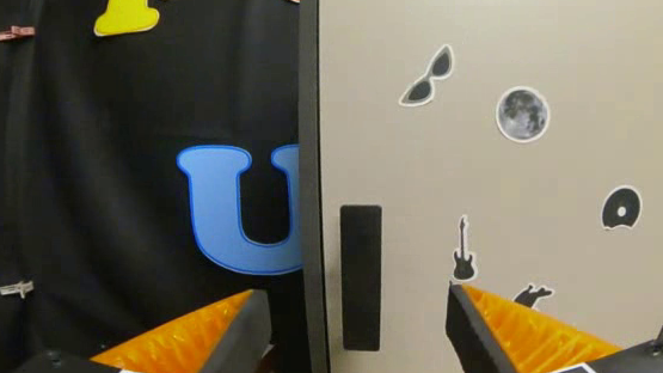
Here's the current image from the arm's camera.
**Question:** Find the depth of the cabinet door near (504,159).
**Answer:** ~10.3 in

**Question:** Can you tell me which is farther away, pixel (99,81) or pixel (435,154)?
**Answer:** pixel (99,81)

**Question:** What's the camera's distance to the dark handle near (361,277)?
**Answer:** ~11.4 in

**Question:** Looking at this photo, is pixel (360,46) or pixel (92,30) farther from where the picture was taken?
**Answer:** pixel (92,30)

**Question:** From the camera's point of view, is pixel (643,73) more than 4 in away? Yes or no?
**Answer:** yes

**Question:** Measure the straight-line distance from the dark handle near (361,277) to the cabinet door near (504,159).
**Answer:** ~5.7 in

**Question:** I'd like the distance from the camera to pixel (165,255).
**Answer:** ~31.0 in

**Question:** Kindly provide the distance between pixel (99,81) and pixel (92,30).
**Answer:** ~5.6 in

